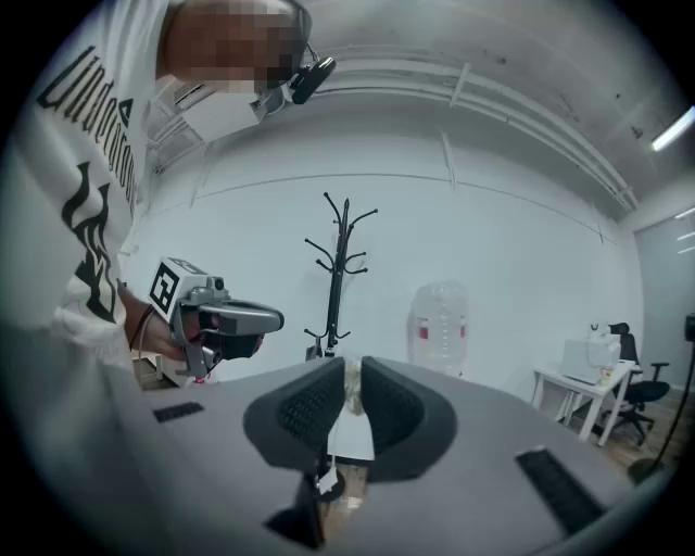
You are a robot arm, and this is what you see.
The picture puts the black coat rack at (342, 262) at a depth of 81 cm.
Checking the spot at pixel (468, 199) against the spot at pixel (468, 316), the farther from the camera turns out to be the spot at pixel (468, 199).
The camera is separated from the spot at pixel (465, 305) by 68 cm.
